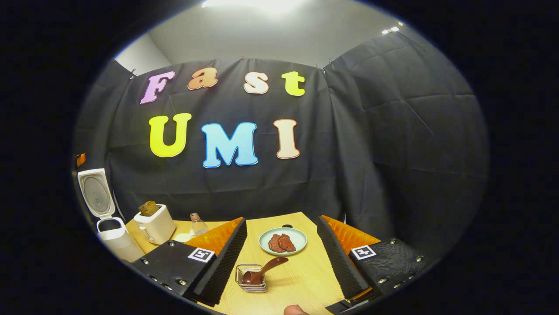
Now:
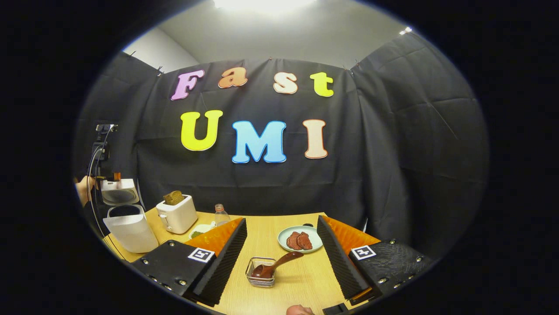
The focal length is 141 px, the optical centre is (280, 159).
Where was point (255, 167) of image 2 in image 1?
[227, 171]
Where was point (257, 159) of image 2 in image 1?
[228, 162]
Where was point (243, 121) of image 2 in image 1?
[213, 124]
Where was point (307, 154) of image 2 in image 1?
[279, 154]
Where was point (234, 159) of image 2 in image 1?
[205, 164]
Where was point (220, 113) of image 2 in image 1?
[188, 116]
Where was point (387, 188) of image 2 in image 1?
[362, 184]
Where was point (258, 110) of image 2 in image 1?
[228, 112]
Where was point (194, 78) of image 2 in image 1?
[164, 79]
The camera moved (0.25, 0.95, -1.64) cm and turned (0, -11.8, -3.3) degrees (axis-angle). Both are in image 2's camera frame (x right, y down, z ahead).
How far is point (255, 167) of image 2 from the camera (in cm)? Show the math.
Match in image 1: (227, 171)
Lens distortion: small
Corrected for the turn = (227, 171) rotated by (0, 11.8, 3.3) degrees = (258, 168)
Disparity in x = 258 − 255 = 3 px, too small to triangulate
Depth ≈ 89.7 cm
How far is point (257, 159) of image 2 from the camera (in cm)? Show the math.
Match in image 1: (228, 162)
Lens distortion: small
Corrected for the turn = (228, 162) rotated by (0, 11.8, 3.3) degrees = (259, 160)
Disparity in x = 259 − 257 = 2 px, too small to triangulate
Depth ≈ 89.7 cm
